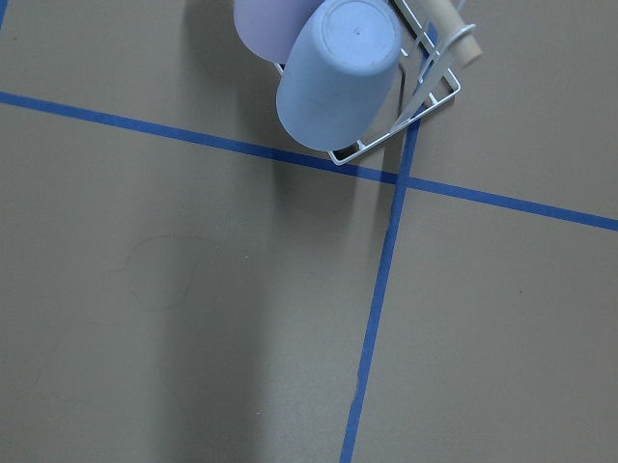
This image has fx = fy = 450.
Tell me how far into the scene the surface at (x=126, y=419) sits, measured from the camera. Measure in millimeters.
388
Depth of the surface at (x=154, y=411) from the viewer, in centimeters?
39.0
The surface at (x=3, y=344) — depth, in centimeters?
38.3
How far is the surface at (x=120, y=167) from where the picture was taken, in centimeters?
39.1
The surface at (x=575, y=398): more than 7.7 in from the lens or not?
Yes.
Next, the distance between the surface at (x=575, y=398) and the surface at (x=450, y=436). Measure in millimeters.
120
